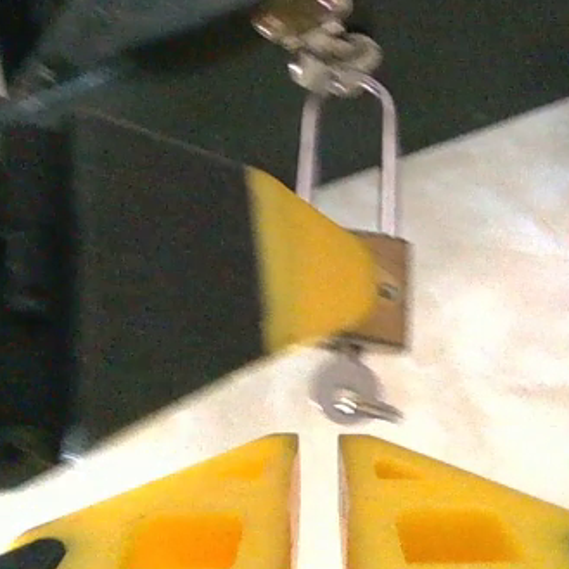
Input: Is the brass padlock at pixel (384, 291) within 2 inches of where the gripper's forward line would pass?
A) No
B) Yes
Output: B
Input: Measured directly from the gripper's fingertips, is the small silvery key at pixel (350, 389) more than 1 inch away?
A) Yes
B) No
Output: A
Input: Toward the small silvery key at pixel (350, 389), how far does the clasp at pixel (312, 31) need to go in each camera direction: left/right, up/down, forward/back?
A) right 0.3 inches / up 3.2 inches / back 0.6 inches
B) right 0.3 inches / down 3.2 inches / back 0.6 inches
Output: B
